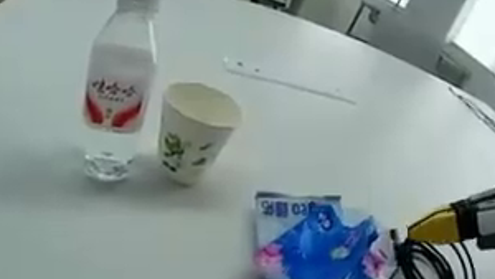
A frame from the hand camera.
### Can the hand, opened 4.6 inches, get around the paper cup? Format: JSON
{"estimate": true}

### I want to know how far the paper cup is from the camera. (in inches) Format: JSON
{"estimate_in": 11.2}

